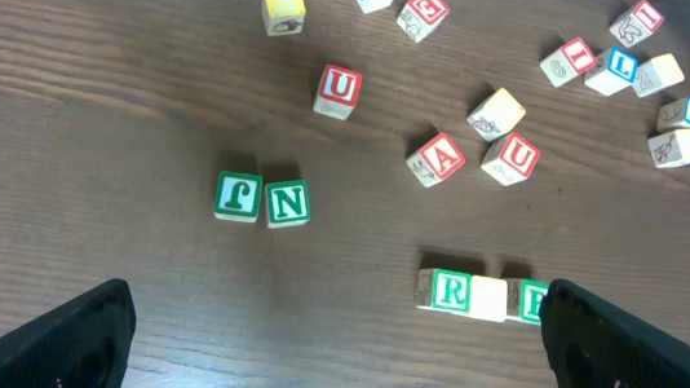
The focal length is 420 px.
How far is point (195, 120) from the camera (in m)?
0.331
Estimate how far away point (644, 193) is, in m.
0.401
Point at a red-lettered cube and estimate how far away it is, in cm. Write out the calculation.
Location: (438, 159)
Edges: (416, 176), (456, 146)
Size in the image = sqrt((456 - 416)**2 + (176 - 146)**2) = 50 px
True size ~ 4.1 cm
Depth = focal length * true size / size in the image = 420 * 4.1 / 50 = 34.4 cm
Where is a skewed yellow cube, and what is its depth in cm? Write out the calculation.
Location: (283, 4)
Edges: (262, 9), (305, 9)
Size in the image = 305 - 262 = 43 px
True size ~ 3.4 cm
Depth = focal length * true size / size in the image = 420 * 3.4 / 43 = 33.2 cm
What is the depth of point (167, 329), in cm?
28.8
